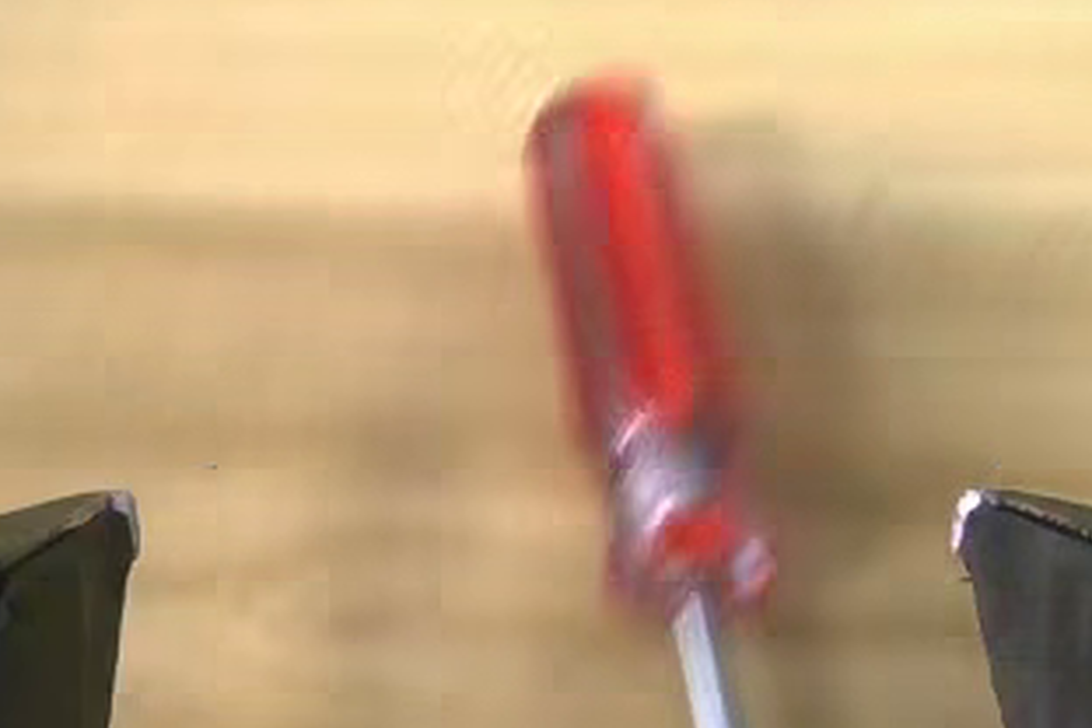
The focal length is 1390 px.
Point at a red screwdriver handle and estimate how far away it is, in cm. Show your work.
Location: (645, 362)
Endpoints: (570, 364), (717, 331)
Size in the image = sqrt((717 - 570)^2 + (364 - 331)^2) = 151 px
True size: about 1.9 cm
Distance = focal length * true size / size in the image = 1390 * 1.9 / 151 = 17.5 cm
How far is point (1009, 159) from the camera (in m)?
0.206
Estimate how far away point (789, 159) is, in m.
0.208
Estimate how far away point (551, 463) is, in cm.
18.6
